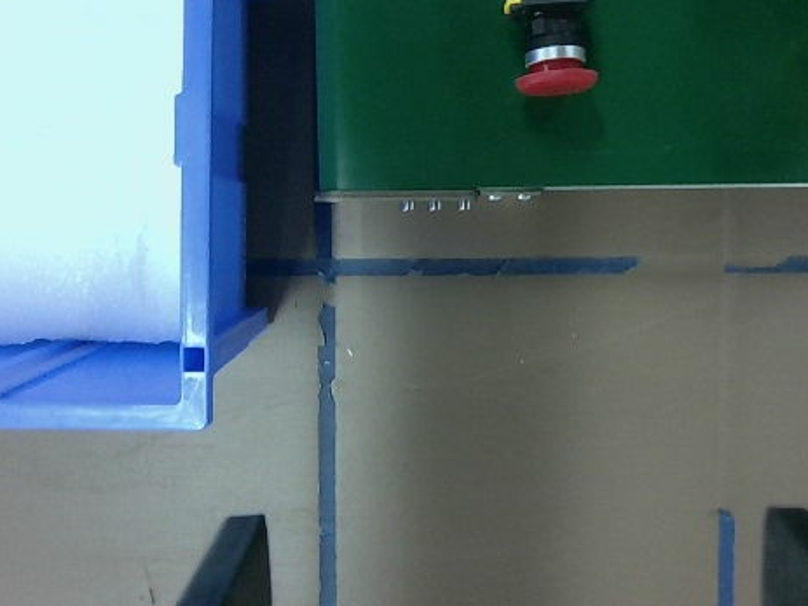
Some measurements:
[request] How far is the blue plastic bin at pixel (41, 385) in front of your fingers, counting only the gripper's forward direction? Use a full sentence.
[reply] Along where the gripper points, the separation between its tips and the blue plastic bin at pixel (41, 385) is 19cm.
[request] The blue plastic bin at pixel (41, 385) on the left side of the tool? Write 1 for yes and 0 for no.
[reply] 1
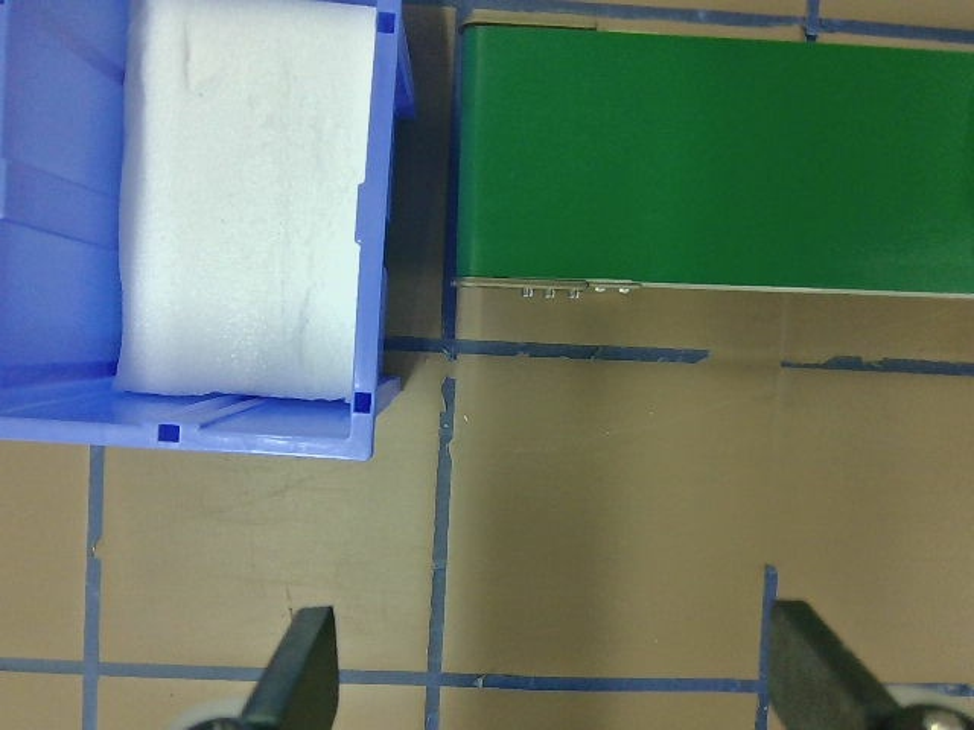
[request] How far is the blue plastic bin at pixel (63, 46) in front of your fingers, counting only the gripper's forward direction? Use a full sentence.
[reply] Along where the gripper points, the separation between its tips and the blue plastic bin at pixel (63, 46) is 25cm.
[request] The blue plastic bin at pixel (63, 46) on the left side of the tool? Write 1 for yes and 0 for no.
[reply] 1
